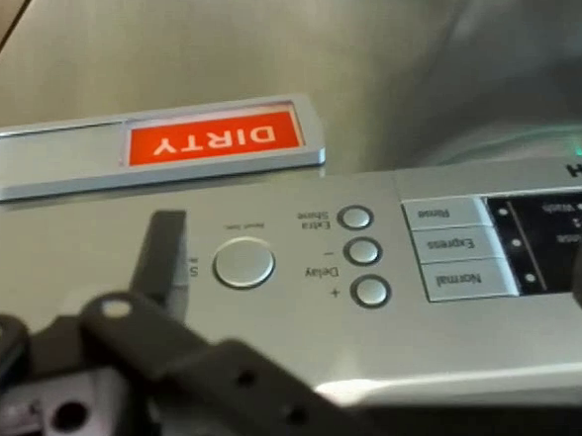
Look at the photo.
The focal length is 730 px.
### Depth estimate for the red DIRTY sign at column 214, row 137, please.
Roughly 322 millimeters.

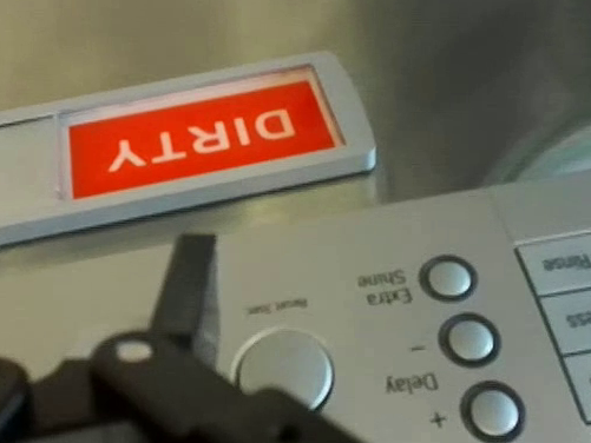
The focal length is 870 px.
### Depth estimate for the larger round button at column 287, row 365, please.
Roughly 190 millimeters.

